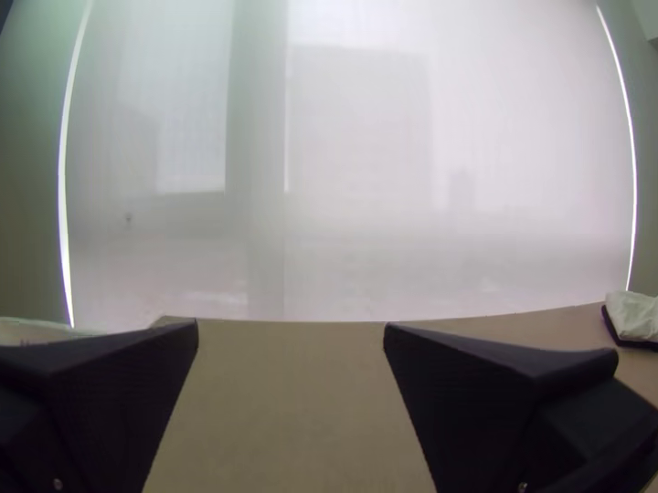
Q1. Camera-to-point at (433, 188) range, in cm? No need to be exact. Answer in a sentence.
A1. The z-distance from the camera to the point at (433, 188) is 68 cm.

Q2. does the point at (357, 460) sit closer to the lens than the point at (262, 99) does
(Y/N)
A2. Y.

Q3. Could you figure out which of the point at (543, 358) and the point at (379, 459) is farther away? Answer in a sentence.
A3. For the point at (543, 358) versus the point at (379, 459), the deeper object is the point at (379, 459).

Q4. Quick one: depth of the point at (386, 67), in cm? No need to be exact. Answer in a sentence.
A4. The image puts the point at (386, 67) at a depth of 63 cm.

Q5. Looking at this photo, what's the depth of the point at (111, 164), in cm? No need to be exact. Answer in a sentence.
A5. From the viewpoint of this photo, the point at (111, 164) is 60 cm away.

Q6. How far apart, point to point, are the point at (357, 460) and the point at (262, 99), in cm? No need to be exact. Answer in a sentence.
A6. Measured point to point, the point at (357, 460) and the point at (262, 99) are 65 cm apart.

